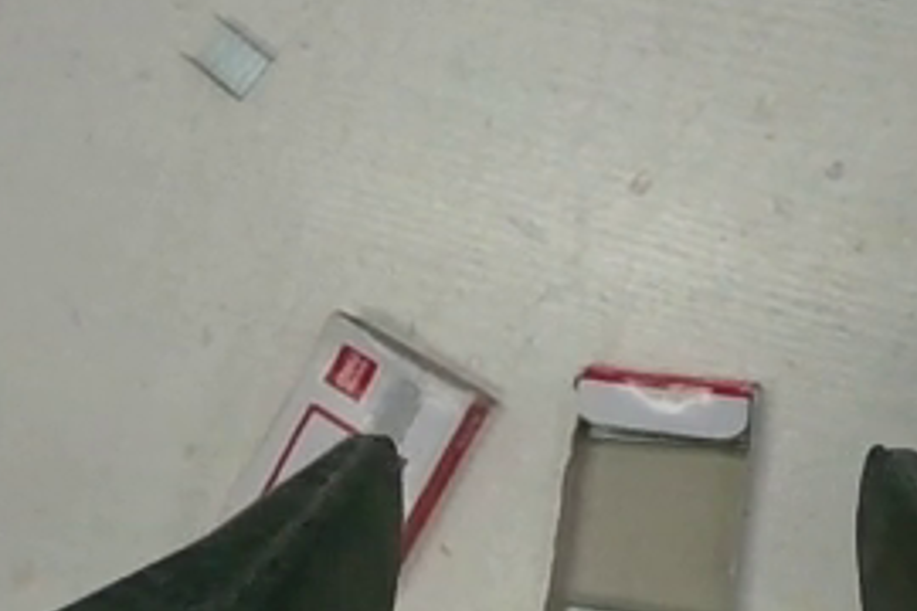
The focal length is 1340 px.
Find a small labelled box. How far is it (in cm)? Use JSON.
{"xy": [653, 493], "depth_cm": 28.7}
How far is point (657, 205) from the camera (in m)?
0.298
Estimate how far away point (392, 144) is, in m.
0.312
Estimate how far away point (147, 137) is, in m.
0.324
